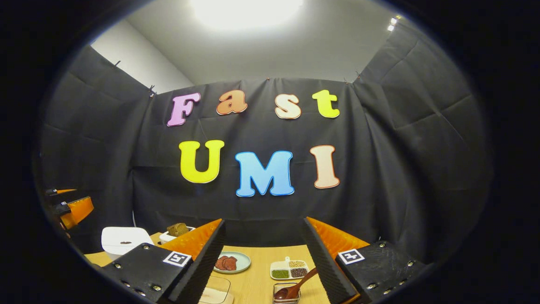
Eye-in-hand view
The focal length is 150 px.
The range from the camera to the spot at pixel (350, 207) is 31 in.
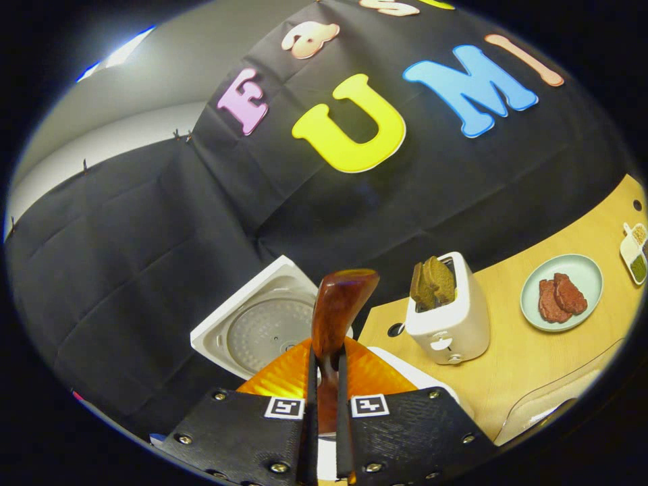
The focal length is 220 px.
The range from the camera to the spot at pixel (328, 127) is 23 in.
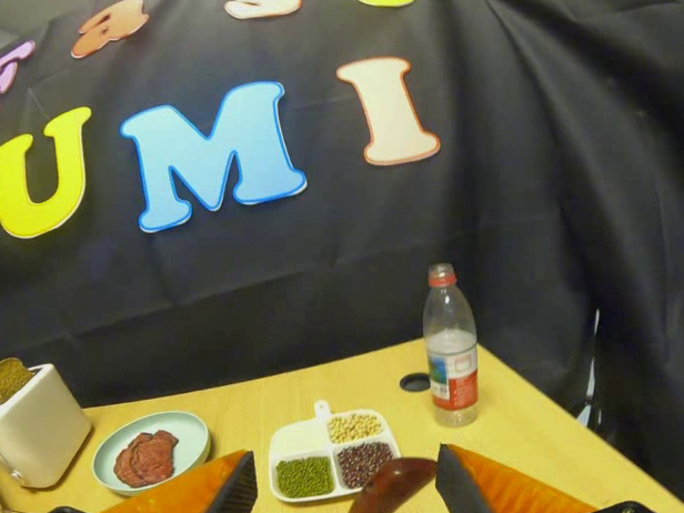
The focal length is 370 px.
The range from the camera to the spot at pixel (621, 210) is 19 in.
